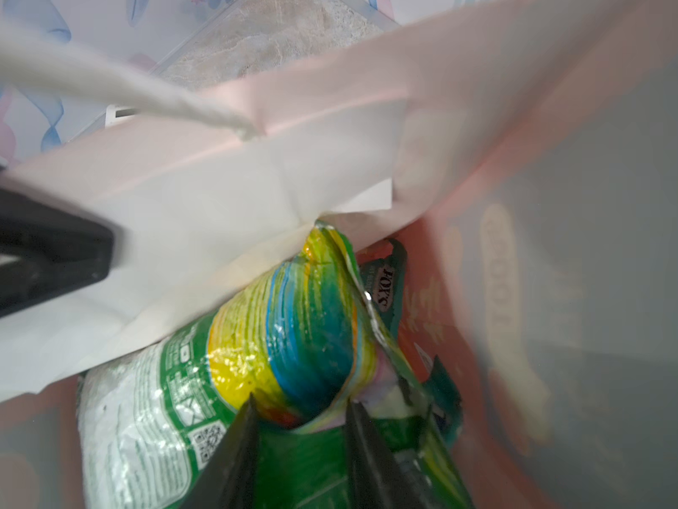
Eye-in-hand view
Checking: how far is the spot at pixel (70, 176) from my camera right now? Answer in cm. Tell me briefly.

The distance from the camera to the spot at pixel (70, 176) is 5.3 cm.

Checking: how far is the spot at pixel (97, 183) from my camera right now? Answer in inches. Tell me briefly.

Along the camera's viewing axis, the spot at pixel (97, 183) is 2.2 in out.

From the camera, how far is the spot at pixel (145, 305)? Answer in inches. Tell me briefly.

The estimated depth of the spot at pixel (145, 305) from the camera is 3.4 in.

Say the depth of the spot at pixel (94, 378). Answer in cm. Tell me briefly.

Measured from the camera, the spot at pixel (94, 378) is 9.7 cm away.

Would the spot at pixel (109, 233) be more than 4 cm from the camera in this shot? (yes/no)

yes

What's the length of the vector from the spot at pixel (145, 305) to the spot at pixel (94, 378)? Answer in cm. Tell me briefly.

From the spot at pixel (145, 305) to the spot at pixel (94, 378) it is 4.3 cm.

